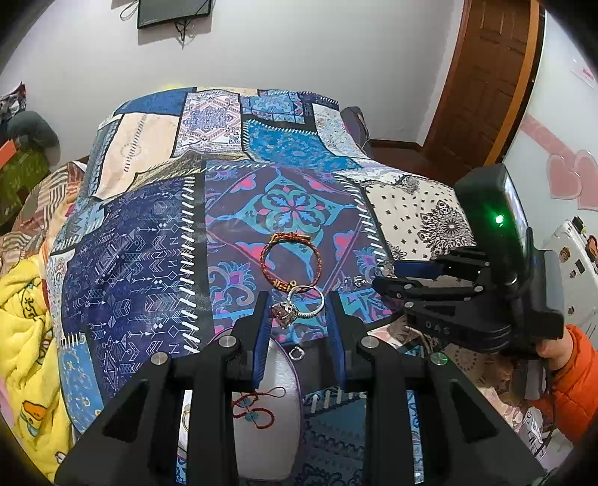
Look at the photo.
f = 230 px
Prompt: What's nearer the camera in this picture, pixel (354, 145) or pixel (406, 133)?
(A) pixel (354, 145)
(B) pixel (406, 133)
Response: (A)

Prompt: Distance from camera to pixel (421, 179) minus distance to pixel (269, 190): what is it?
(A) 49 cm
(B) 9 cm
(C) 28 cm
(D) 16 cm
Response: (B)

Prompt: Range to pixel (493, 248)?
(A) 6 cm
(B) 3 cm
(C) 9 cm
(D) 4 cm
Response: (C)

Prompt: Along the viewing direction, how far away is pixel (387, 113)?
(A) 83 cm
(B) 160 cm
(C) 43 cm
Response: (B)

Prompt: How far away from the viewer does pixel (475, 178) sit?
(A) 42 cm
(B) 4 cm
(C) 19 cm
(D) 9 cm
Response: (D)

